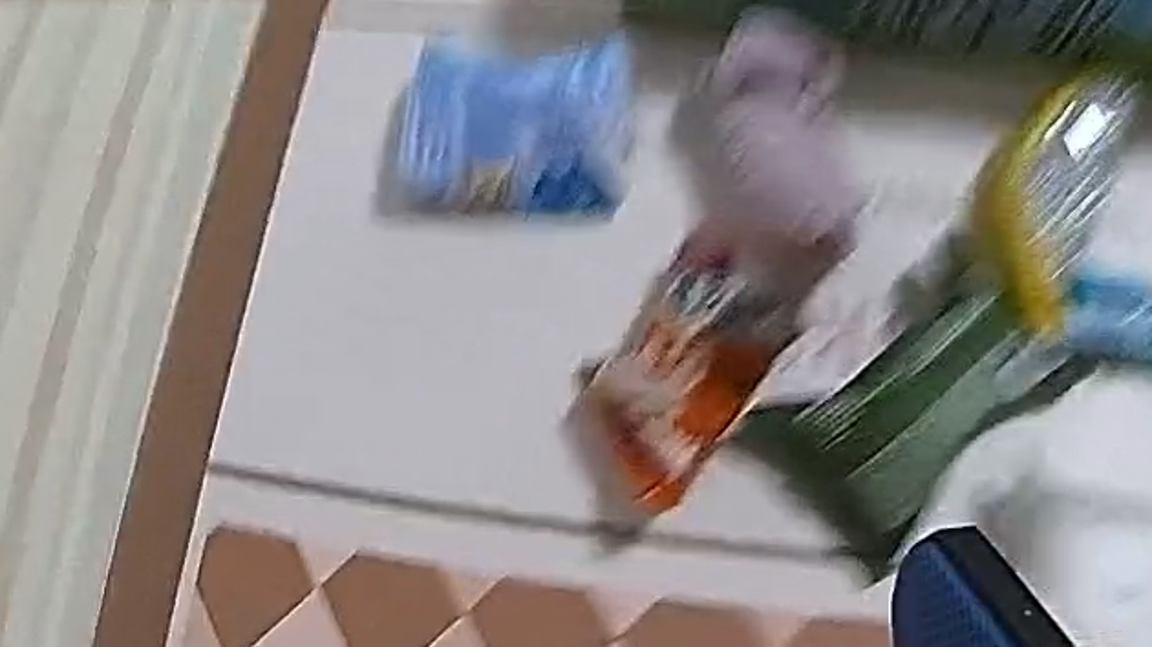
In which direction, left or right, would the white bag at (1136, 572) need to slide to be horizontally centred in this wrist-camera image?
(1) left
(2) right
(1)
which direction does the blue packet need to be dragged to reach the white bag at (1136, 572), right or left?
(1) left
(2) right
(2)
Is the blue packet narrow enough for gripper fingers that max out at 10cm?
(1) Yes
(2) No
(1)
